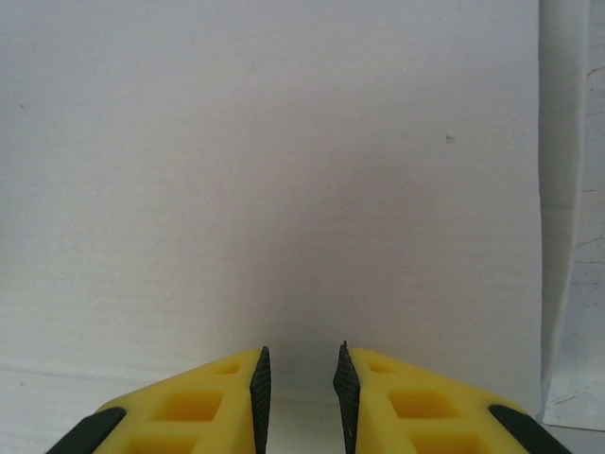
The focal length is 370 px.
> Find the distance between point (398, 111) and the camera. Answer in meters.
0.128 meters
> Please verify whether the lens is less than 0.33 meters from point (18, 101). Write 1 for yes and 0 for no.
1
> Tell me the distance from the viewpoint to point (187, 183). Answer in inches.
5.7 inches
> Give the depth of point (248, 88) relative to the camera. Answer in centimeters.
13.8 centimeters
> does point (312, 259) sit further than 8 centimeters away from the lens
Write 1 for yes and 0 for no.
1
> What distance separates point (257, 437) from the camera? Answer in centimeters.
8.0 centimeters
